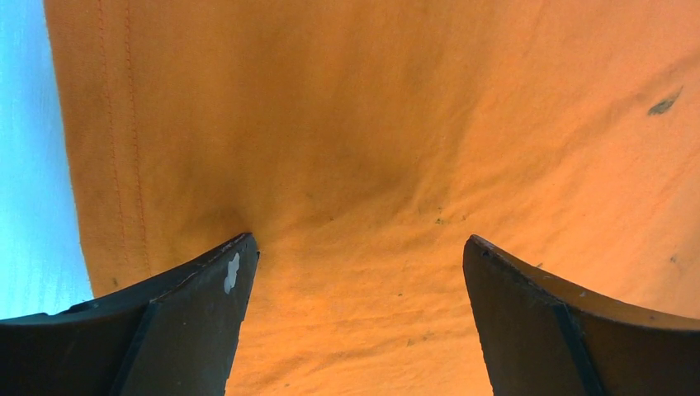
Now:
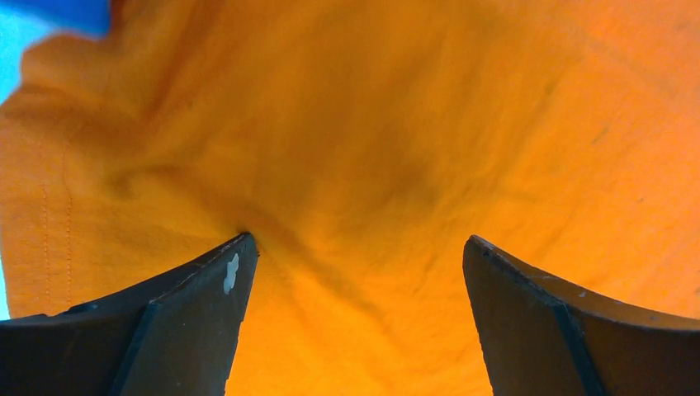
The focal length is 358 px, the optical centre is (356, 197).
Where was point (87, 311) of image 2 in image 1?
on the gripper
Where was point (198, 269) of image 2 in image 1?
on the gripper
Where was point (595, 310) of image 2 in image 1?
on the gripper
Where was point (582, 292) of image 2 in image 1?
on the gripper
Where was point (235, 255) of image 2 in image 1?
on the gripper
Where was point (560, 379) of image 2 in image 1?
on the gripper
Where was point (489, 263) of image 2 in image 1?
on the gripper
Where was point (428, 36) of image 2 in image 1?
out of view
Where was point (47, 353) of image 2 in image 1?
on the gripper
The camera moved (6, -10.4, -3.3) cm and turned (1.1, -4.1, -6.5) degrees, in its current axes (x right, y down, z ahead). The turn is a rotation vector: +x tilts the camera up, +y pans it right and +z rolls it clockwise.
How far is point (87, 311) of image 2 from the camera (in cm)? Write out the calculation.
Same point in image 1: it moves with the camera, so can't triangulate
Estimated depth ≈ 7.2 cm
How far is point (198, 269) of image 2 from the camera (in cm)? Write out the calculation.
Same point in image 1: it moves with the camera, so can't triangulate
Estimated depth ≈ 10.4 cm
